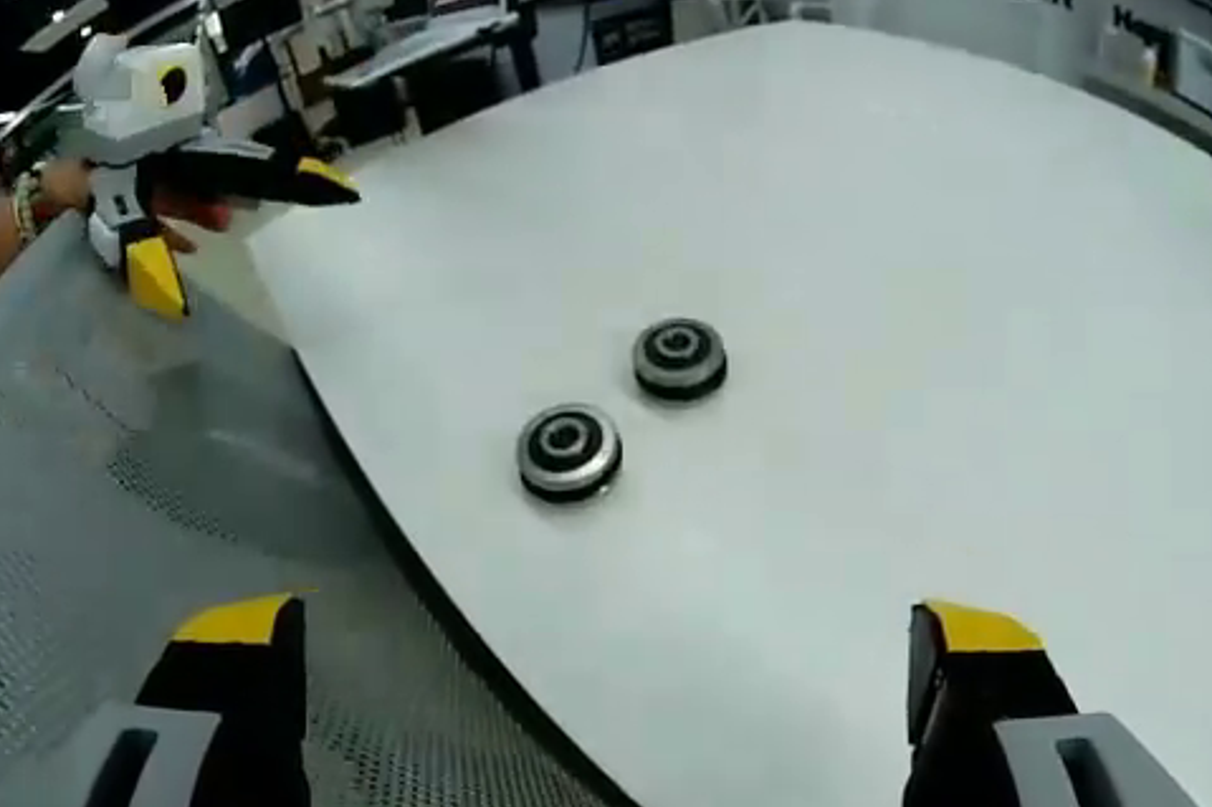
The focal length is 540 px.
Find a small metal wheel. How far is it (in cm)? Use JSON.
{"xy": [570, 454], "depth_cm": 20.6}
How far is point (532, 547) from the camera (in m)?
0.19
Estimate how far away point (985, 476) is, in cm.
18.2
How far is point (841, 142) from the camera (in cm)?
43.8
